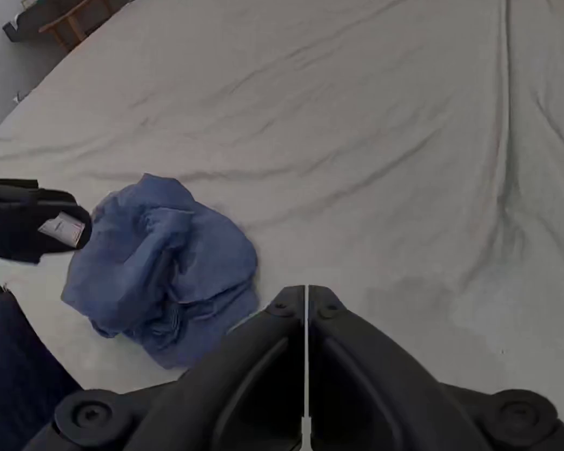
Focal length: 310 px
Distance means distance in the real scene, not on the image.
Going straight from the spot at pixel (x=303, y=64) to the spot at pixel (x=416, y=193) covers 304 mm.
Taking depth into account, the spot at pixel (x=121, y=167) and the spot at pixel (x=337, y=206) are 337 mm apart.
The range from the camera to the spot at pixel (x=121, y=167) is 439 mm.
